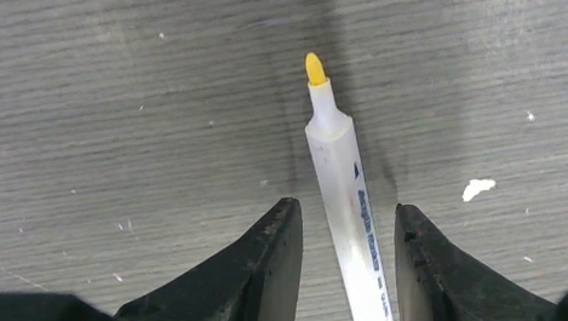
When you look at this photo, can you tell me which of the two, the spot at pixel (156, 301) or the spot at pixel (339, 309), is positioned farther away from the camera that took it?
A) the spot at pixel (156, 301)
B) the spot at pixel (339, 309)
B
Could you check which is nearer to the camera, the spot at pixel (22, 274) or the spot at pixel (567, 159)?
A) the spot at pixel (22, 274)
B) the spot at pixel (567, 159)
B
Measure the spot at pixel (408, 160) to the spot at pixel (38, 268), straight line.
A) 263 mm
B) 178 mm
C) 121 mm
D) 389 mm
C
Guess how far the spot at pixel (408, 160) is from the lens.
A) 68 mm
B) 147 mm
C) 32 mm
B
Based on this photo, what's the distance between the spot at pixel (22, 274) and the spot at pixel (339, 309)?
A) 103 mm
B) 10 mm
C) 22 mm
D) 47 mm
A
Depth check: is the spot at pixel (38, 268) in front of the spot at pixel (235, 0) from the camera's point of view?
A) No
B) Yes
A
